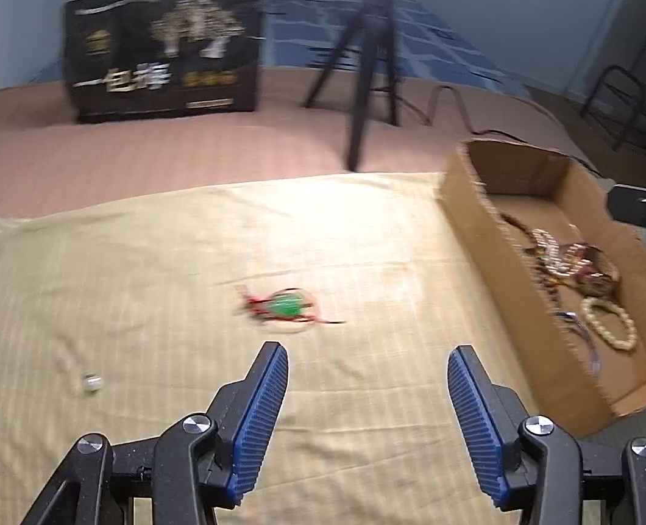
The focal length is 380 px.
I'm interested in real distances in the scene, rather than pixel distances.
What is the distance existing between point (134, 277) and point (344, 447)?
0.178 metres

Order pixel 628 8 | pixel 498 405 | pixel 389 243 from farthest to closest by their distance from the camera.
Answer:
pixel 628 8
pixel 389 243
pixel 498 405

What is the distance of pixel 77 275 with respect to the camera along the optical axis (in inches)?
9.24

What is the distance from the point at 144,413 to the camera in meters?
0.188

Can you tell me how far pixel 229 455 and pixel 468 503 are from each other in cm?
17.6

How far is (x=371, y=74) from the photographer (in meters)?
0.322

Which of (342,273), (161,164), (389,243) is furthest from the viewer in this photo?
(161,164)

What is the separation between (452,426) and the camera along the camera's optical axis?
0.675ft

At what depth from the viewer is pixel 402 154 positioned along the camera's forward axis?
1.278 feet

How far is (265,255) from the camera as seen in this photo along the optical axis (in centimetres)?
27.2

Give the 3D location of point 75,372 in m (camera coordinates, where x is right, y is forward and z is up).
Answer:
(-0.159, 0.193, -0.069)

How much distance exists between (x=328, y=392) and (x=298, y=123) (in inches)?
11.77

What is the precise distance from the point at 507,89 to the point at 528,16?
1.263 metres

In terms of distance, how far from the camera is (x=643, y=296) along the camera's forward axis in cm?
25.6

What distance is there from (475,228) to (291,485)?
0.222 metres

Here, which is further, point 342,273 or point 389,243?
point 389,243

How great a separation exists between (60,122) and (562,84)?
88.50 inches

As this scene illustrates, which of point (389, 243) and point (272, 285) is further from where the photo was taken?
point (389, 243)

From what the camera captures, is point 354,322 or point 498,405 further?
point 354,322

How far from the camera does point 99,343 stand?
0.208m

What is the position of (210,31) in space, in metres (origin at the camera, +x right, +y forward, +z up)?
(-0.123, 0.323, 0.236)

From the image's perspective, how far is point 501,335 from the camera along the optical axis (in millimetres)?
251

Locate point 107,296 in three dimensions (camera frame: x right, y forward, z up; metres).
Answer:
(-0.151, 0.230, -0.023)
